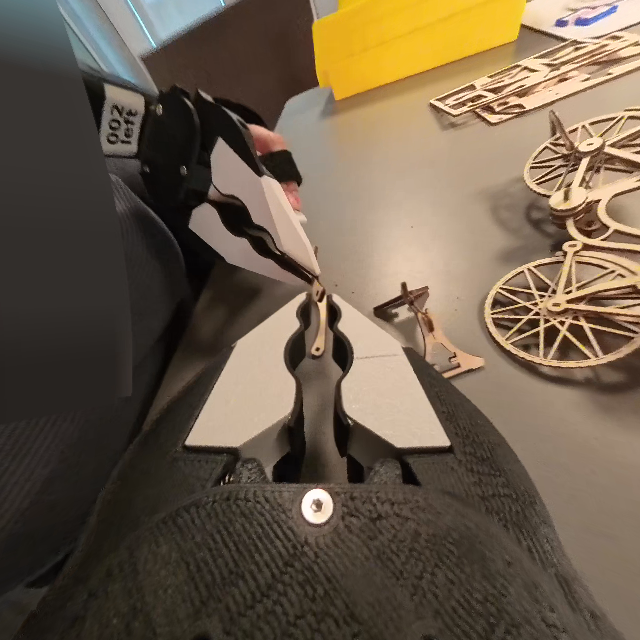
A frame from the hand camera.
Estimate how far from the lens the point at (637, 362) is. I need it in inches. 5.0 in
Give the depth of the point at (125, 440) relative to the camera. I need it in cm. 19.6 cm
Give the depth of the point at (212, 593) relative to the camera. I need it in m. 0.040 m
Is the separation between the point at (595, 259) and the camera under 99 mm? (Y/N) N
